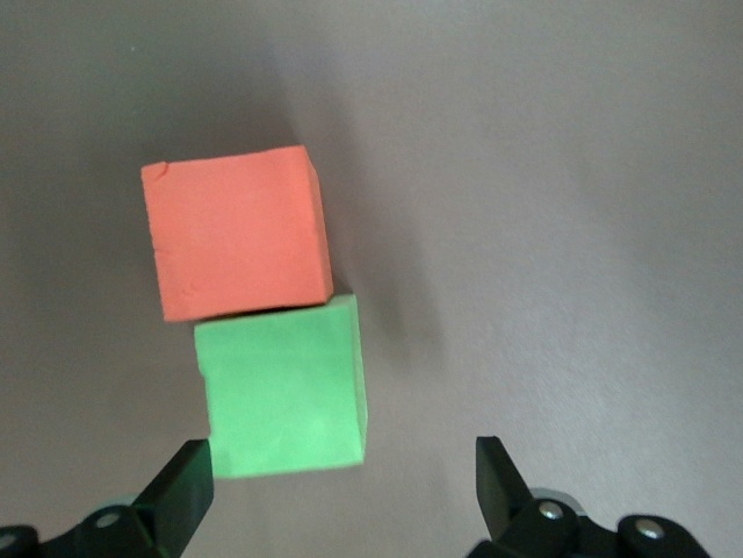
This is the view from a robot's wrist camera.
If the hand sits mid-frame, which side of it, left or right, has more room to spare because of the orange block seen at <235, 248>?
a: right
b: left
Answer: a
Would pulling the orange block seen at <235, 248> to the left bring it closer to the centre of the photo?
a: no
b: yes
Answer: a
